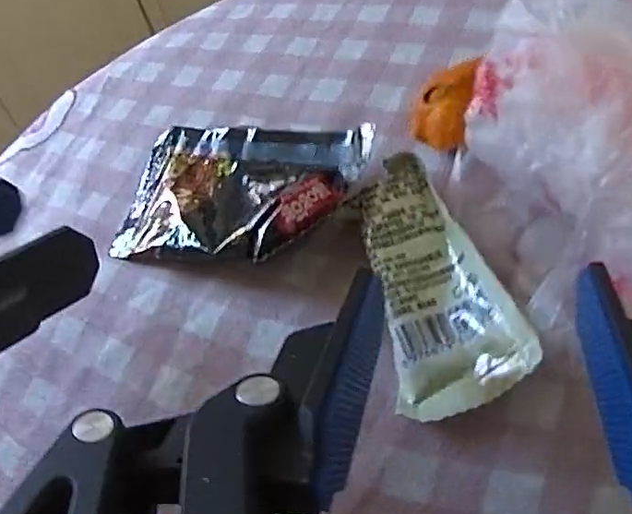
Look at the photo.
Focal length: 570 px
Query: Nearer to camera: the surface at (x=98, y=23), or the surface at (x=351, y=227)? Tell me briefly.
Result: The surface at (x=351, y=227).
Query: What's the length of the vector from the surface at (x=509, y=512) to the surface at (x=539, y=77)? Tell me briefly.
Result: I get 4.1 inches.
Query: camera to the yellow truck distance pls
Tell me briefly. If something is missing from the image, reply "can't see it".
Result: can't see it
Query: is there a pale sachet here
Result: yes
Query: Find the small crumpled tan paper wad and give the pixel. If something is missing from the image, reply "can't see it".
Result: can't see it
